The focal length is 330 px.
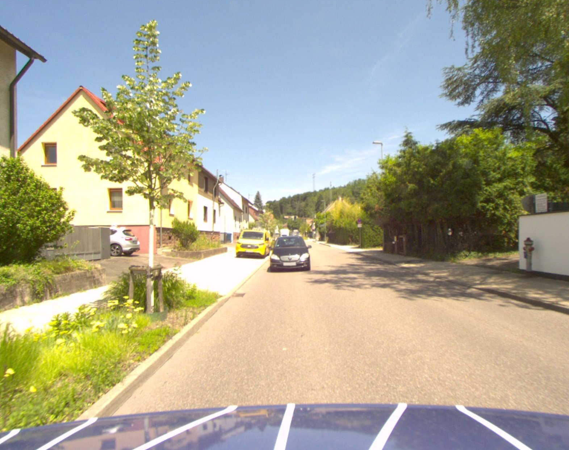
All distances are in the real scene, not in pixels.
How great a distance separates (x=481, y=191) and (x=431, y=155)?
8.60 feet

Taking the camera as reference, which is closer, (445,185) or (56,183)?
(445,185)

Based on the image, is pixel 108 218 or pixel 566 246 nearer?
pixel 566 246

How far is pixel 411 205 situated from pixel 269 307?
10867mm

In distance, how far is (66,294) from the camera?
27.0ft

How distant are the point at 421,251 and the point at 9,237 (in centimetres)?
1732

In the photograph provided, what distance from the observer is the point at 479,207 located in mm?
13845

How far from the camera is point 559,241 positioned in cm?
828

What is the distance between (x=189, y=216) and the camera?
27592 mm

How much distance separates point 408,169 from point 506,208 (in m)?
4.35

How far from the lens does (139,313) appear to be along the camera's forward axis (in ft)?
20.9

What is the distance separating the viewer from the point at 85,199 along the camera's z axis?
67.5 feet

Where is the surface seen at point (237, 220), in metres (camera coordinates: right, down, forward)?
(-7.00, -0.58, 50.00)

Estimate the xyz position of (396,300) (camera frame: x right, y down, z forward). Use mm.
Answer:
(2802, 1879, 8056)

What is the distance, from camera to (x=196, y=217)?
92.4ft

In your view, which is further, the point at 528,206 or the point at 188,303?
the point at 528,206

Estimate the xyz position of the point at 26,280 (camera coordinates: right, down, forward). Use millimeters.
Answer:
(-5539, 1209, 7209)

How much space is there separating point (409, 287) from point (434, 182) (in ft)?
20.9

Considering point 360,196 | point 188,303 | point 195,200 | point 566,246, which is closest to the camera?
point 188,303

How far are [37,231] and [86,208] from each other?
14378mm

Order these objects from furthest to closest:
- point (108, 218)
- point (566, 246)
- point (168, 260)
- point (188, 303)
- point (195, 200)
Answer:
point (195, 200) → point (108, 218) → point (168, 260) → point (566, 246) → point (188, 303)

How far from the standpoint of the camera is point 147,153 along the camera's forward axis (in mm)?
5652

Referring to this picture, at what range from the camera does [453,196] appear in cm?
1389
